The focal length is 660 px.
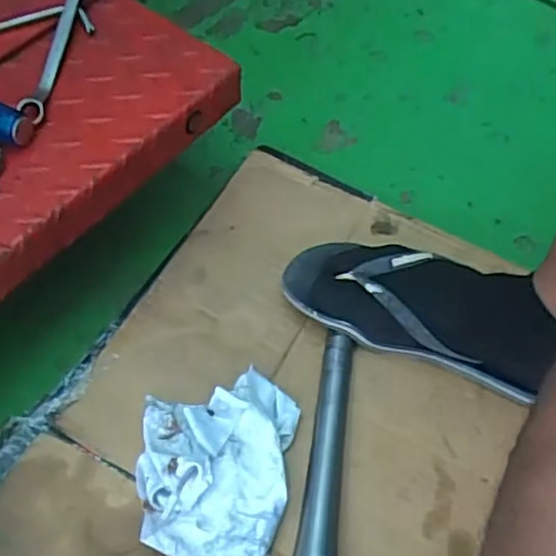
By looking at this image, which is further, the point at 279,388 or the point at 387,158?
the point at 387,158

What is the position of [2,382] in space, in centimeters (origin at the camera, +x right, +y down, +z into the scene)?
(-23.8, 9.0, 54.9)

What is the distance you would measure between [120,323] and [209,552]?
219 millimetres

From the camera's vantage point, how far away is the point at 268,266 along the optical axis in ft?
2.072

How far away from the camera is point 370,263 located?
0.585 metres

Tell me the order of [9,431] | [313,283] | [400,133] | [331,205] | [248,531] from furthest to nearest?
[400,133]
[331,205]
[313,283]
[9,431]
[248,531]

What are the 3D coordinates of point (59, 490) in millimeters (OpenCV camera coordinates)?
(-173, 169, 499)

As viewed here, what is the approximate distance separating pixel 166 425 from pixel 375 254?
23.9 cm

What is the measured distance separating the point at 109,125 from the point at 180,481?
0.928 feet

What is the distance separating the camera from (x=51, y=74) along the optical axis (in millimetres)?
547

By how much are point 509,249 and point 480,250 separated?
0.033 meters

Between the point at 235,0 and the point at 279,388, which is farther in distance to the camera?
the point at 235,0

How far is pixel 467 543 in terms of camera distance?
1.639 ft

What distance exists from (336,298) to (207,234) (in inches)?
6.00

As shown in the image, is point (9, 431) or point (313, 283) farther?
point (313, 283)

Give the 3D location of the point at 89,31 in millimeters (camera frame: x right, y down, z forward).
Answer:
(-164, -211, 583)

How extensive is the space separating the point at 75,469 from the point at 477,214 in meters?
0.462

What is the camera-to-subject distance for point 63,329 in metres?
0.593

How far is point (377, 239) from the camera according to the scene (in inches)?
25.76

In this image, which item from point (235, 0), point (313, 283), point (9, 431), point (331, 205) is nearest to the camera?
point (9, 431)

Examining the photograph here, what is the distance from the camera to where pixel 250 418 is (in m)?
0.507

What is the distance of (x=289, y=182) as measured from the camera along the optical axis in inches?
27.01

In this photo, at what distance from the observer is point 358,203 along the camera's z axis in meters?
0.680
